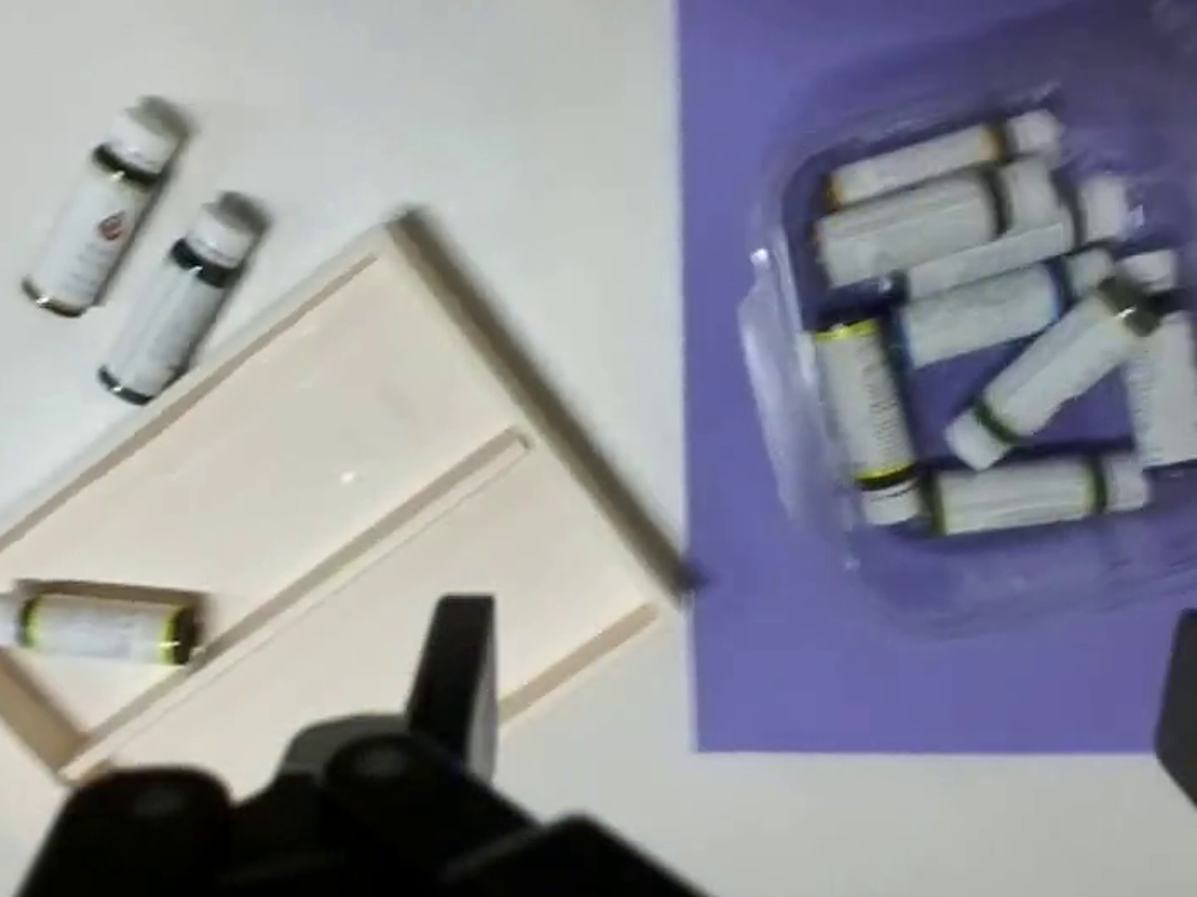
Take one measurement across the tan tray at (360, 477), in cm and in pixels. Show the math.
Physical size ~ 28.0 cm
Edge pixels: (11, 818), (550, 402)
Size in the image = sqrt((550 - 11)**2 + (818 - 402)**2) = 681 px
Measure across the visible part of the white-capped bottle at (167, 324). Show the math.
Physical size ~ 8.4 cm
Edge pixels: (125, 398), (240, 201)
Size in the image = sqrt((240 - 125)**2 + (398 - 201)**2) = 228 px
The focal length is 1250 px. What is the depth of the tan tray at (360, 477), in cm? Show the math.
Depth = focal length * physical size / size in the image = 1250 * 28.0 / 681 = 51.4 cm
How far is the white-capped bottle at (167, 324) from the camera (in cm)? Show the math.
Depth = focal length * physical size / size in the image = 1250 * 8.4 / 228 = 46.1 cm
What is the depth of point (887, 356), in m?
0.435
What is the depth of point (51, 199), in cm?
46.2
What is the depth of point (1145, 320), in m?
0.409
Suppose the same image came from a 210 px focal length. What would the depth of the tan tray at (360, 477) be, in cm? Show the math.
Depth = focal length * physical size / size in the image = 210 * 28.0 / 681 = 8.6 cm
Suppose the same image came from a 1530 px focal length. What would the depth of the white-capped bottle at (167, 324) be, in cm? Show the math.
Depth = focal length * physical size / size in the image = 1530 * 8.4 / 228 = 56.4 cm
